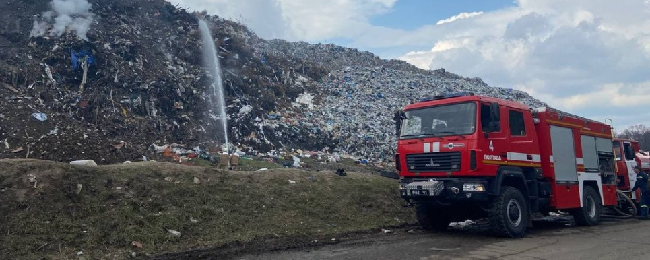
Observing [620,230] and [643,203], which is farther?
[643,203]

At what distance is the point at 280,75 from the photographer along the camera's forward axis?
24109 mm

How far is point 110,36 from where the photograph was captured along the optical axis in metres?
18.4

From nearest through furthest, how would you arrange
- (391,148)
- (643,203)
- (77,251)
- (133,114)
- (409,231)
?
1. (77,251)
2. (409,231)
3. (643,203)
4. (133,114)
5. (391,148)

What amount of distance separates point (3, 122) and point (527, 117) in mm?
13479

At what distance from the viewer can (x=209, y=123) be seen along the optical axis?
17172 millimetres

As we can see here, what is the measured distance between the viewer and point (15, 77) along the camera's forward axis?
48.4ft

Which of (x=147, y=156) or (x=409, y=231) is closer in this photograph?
(x=409, y=231)

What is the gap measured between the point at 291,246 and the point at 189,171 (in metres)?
3.12

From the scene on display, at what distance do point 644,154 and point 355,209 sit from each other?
12778 mm

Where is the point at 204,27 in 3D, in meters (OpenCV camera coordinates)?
(-6.20, -5.25, 23.81)

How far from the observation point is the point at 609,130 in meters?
12.8

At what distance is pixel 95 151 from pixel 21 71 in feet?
16.7

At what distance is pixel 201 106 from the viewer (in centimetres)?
1777

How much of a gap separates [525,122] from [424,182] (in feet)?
8.94

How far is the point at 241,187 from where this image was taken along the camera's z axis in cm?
959

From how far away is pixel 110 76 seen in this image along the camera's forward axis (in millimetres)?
16484

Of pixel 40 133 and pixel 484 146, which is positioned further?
pixel 40 133

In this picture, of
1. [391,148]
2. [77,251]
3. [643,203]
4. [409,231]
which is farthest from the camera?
[391,148]

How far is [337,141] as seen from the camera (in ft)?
62.5

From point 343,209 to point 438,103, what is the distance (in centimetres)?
304

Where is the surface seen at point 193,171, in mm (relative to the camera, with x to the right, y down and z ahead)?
(-2712, 855, 9555)

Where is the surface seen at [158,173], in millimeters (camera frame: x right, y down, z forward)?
(-3253, 849, 9047)
